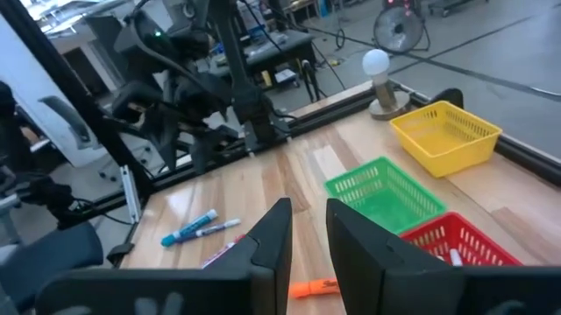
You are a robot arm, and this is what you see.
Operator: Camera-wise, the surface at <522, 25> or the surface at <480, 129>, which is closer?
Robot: Pretty sure it's the surface at <480, 129>.
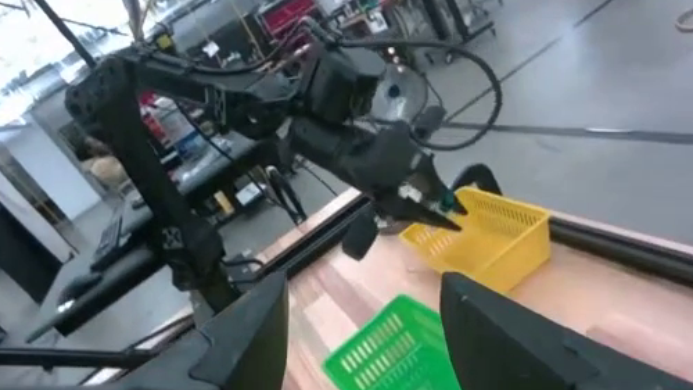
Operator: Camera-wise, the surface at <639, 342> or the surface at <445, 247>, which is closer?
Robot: Pretty sure it's the surface at <639, 342>.
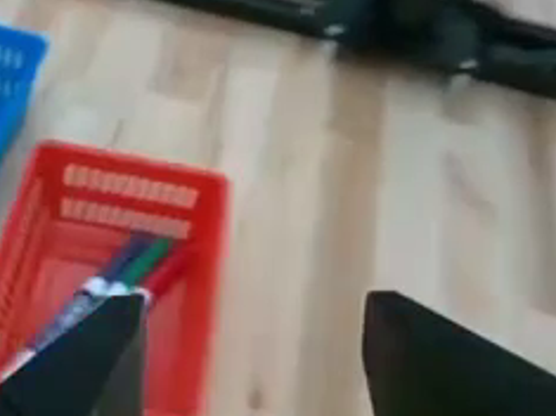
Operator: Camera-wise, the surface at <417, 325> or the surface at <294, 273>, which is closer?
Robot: Pretty sure it's the surface at <417, 325>.
